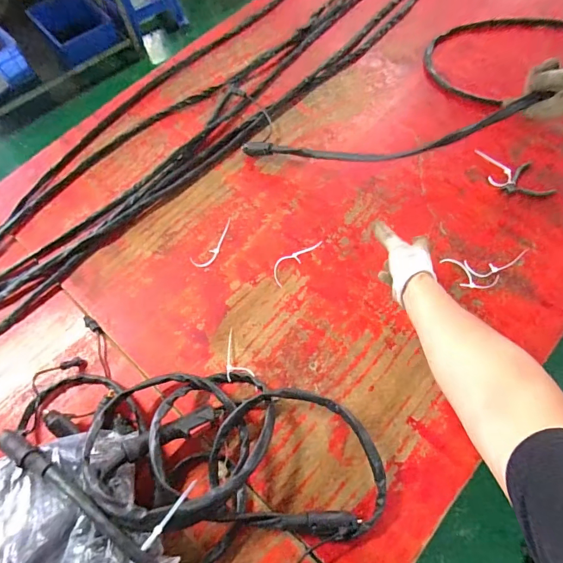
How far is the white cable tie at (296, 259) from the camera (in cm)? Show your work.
Edge pixels: (321, 240), (277, 285)
Physical size ≈ 13.6 cm
Apparent size = √((321 − 277)² + (285 − 240)²) = 63 px
Focal length ≈ 380 px
Depth = focal length × physical size / apparent size = 380 × 13.6 / 63 = 82.0 cm
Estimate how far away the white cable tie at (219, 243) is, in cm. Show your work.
Edge pixels: (230, 220), (190, 262)
Physical size ≈ 12.8 cm
Apparent size = √((230 − 190)² + (262 − 220)²) = 58 px
Depth = focal length × physical size / apparent size = 380 × 12.8 / 58 = 83.9 cm
